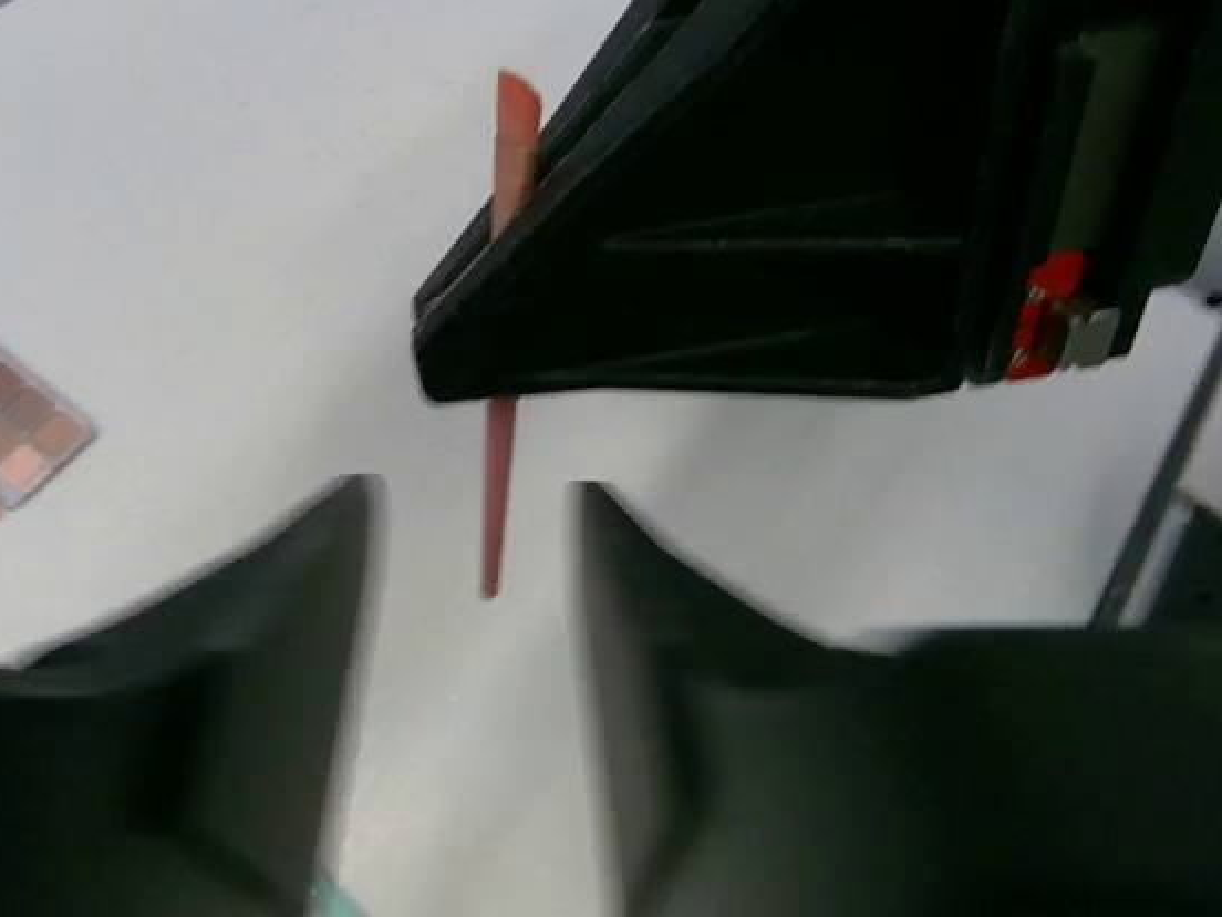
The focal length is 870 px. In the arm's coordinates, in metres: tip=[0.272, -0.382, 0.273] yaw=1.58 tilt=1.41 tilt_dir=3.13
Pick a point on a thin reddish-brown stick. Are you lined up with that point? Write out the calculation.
Thin reddish-brown stick: at (523, 131)
Spot straight below the gripper: (428, 733)
Gap right in the picture ≈ 0.002 m
Gap up in the picture ≈ 0.039 m
Picture right, in the arm's axes = (cos(yaw), sin(yaw)) = (cos(1.58), sin(1.58)) = (-0.009, 1.000)
Picture up, in the arm's axes = (-sin(yaw), cos(yaw)) = (-1.000, -0.009)
Move = gap right × picture right + gap up × picture up = 0.002 × (-0.009, 1.000) + 0.039 × (-1.000, -0.009) = (-0.039, 0.002) m
New position = tip + move = (0.272, -0.382) + (-0.039, 0.002) = (0.233, -0.380) m
Distance to move = √((-0.039)² + 0.002²) = 0.039 m
Lined up (within 0.02 m)? 0.039 ≥ 0.02, so no
